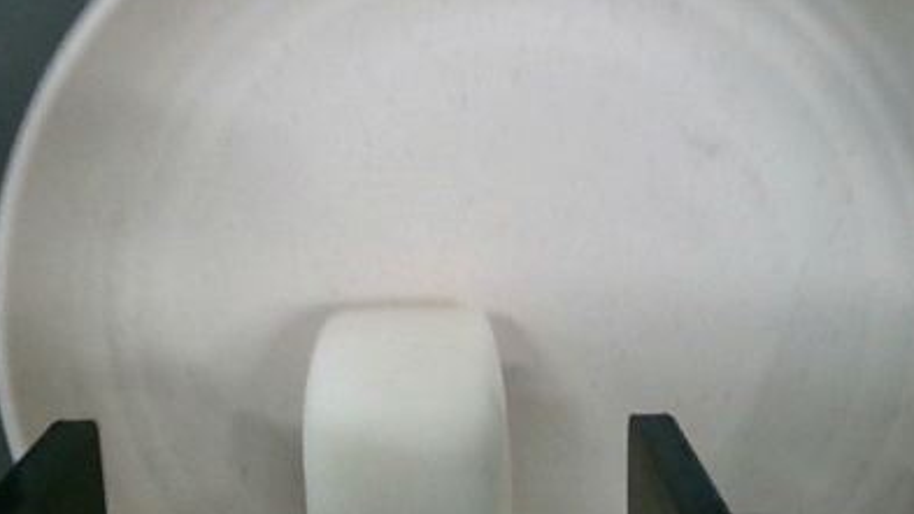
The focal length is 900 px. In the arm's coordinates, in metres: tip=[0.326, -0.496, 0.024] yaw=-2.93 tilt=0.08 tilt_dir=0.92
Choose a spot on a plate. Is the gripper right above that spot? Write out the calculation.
Plate: at (587, 66)
Spot straight below the gripper: (369, 476)
Offset right in the image ≈ 0.042 m
Offset up in the image ≈ 0.072 m
Image right, in the arm's axes = (cos(yaw), sin(yaw)) = (cos(-2.93), sin(-2.93)) = (-0.978, -0.210)
Image up, in the arm's axes = (-sin(yaw), cos(yaw)) = (0.210, -0.978)
Move = offset right × image right + offset up × image up = 0.042 × (-0.978, -0.210) + 0.072 × (0.210, -0.978) = (-0.026, -0.079) m
Target = tip + move = (0.326, -0.496) + (-0.026, -0.079) = (0.300, -0.575) m
Distance to move = √((-0.026)² + (-0.079)²) = 0.083 m
Lined up (within 0.02 m)? 0.083 ≥ 0.02, so no
